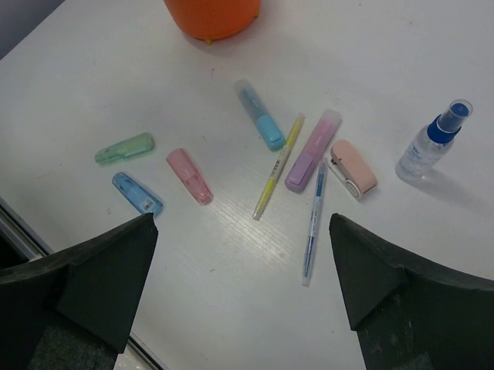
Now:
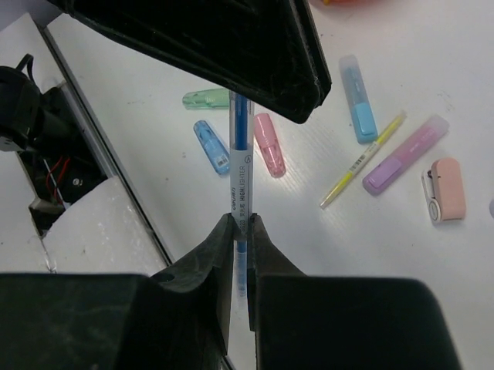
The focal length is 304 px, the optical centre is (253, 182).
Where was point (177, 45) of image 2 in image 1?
moved
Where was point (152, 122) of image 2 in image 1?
[68, 189]
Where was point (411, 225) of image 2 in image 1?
[338, 208]
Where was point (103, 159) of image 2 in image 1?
[20, 242]
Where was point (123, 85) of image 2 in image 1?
[28, 161]
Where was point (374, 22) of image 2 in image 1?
[254, 49]
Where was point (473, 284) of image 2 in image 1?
[407, 243]
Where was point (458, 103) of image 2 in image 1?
[342, 95]
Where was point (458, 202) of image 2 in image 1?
[367, 173]
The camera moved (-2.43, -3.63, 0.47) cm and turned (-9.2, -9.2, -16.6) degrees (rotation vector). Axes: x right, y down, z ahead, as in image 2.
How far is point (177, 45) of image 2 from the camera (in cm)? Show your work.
In image 1: it moved, so can't triangulate
Depth by eye ≈ 8.9 cm
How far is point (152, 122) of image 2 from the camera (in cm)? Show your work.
In image 1: (68, 189)
Lens distortion: small
Corrected for the turn = (68, 189) rotated by (9.2, 9.2, 16.6) degrees = (138, 98)
Parallax in y = 98 - 122 = -24 px
Pixels from centre = 98 - 182 = -84 px
Depth = (focal length * move down - pixels from centre * move ahead) / parallax = (304 * (-3.63) - (-84) * 0.47) / (-24) = (-1103.52 - (-39.48)) / (-24) = -1064.04 / (-24) = 44.3 cm
